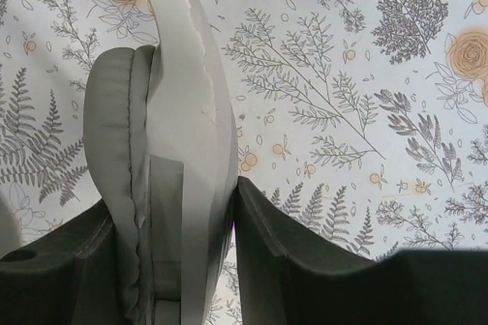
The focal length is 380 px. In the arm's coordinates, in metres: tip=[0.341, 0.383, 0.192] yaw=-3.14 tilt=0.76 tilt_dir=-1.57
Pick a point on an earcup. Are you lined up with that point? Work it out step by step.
Earcup: pixel (117, 83)
Going straight down, the gripper lands at: (186, 184)
Error right in the picture ~ -0.018 m
Error up in the picture ~ 0.038 m
Picture right, in the arm's axes = (cos(yaw), sin(yaw)) = (cos(-3.14), sin(-3.14)) = (-1.000, -0.002)
Picture up, in the arm's axes = (-sin(yaw), cos(yaw)) = (0.002, -1.000)
Move = error right * picture right + error up * picture up = -0.018 * (-1.000, -0.002) + 0.038 * (0.002, -1.000) = (0.018, -0.038) m
New position = tip + move = (0.341, 0.383) + (0.018, -0.038) = (0.359, 0.345) m
Distance to move = sqrt(0.018**2 + (-0.038)**2) = 0.042 m
Lined up (within 0.02 m)? 0.042 >= 0.02, so no
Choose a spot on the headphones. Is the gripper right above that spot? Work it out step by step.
Headphones: pixel (161, 133)
Going straight down, the gripper lands at: (186, 184)
Error right in the picture ~ -0.006 m
Error up in the picture ~ 0.025 m
Picture right, in the arm's axes = (cos(yaw), sin(yaw)) = (cos(-3.14), sin(-3.14)) = (-1.000, -0.002)
Picture up, in the arm's axes = (-sin(yaw), cos(yaw)) = (0.002, -1.000)
Move = error right * picture right + error up * picture up = -0.006 * (-1.000, -0.002) + 0.025 * (0.002, -1.000) = (0.006, -0.025) m
New position = tip + move = (0.341, 0.383) + (0.006, -0.025) = (0.347, 0.358) m
Distance to move = sqrt(0.006**2 + (-0.025)**2) = 0.026 m
Lined up (within 0.02 m)? 0.026 >= 0.02, so no
